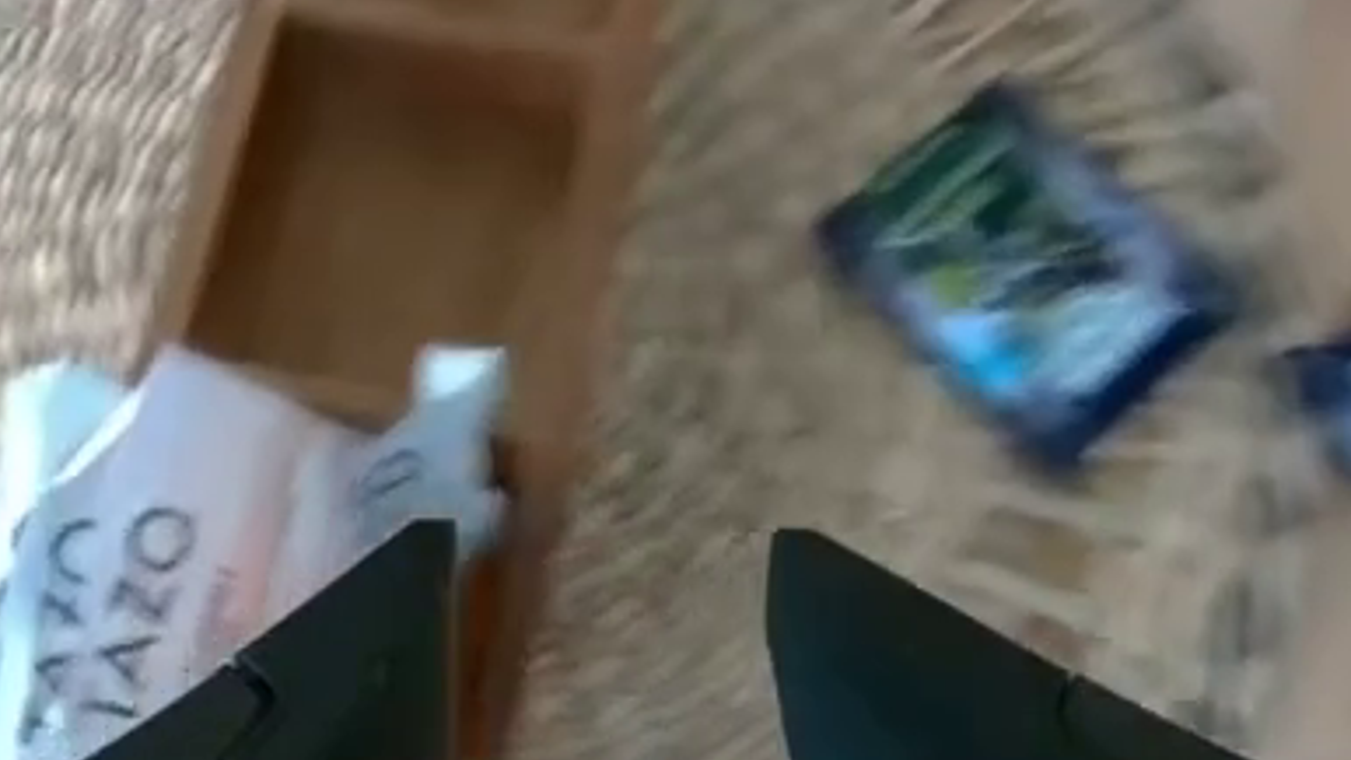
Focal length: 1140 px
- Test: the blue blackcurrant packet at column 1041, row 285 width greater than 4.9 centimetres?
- Yes
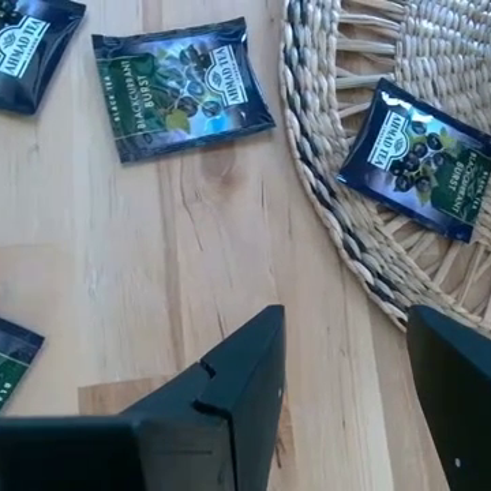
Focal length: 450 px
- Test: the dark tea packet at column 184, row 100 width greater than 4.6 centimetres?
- Yes
